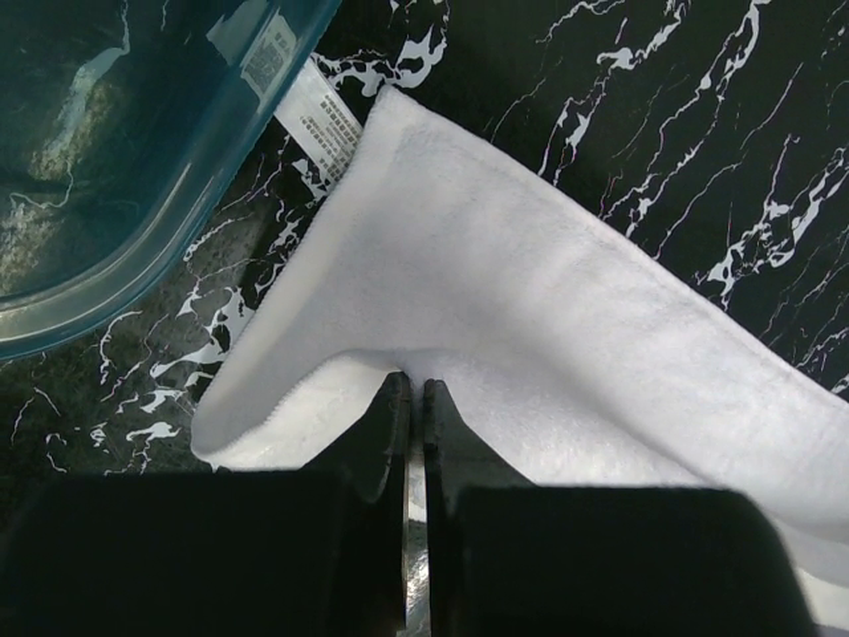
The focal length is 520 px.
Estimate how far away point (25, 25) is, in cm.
17.3
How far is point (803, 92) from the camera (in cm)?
29.8
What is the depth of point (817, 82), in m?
0.299
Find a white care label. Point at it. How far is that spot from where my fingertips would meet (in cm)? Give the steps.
Where the fingertips would meet: pixel (419, 390), depth: about 14.9 cm
White care label: pixel (319, 126), depth: about 21.8 cm
Forward = object depth - fingertip depth = 21.8 - 14.9 = 6.9 cm
Right of the fingertips: about -4.4 cm
Down from the fingertips: about -10.3 cm
Total distance = sqrt(forward^2 + right^2 + down^2) = sqrt(6.9^2 + (-4.4)^2 + (-10.3)^2) = 13.2 cm
